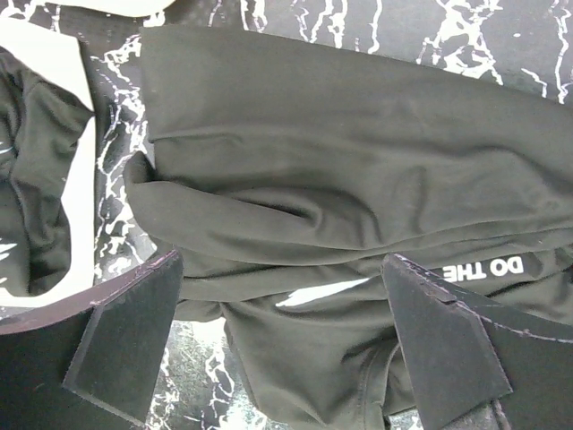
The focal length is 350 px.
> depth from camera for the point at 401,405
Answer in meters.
0.302
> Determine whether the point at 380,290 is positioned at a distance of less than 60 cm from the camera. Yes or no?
yes
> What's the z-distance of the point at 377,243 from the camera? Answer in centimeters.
27.0
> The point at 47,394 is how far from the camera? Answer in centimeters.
6.7
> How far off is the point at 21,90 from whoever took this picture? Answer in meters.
0.258
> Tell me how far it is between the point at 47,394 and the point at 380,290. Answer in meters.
0.258
